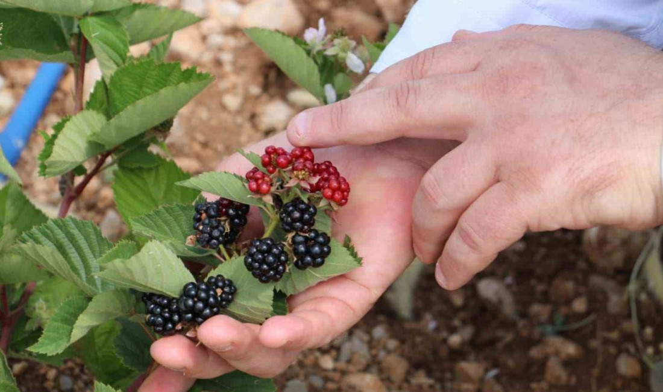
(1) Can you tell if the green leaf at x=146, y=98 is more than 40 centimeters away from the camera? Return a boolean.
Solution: True
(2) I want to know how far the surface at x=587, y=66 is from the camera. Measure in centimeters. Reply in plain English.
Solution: The estimated depth of the surface at x=587, y=66 from the camera is 56.5 centimeters.
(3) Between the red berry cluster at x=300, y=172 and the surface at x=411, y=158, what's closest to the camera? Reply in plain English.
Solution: In the depth comparison of the red berry cluster at x=300, y=172 and the surface at x=411, y=158, the closer one is the red berry cluster at x=300, y=172.
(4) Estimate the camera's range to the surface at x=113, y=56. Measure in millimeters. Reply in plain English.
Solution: The distance between the lens and the surface at x=113, y=56 is 563 millimeters.
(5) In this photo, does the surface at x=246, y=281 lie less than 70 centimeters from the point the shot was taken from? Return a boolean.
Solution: True
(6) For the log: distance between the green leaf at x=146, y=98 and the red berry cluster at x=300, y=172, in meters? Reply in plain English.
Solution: From the green leaf at x=146, y=98 to the red berry cluster at x=300, y=172 it is 0.081 meters.
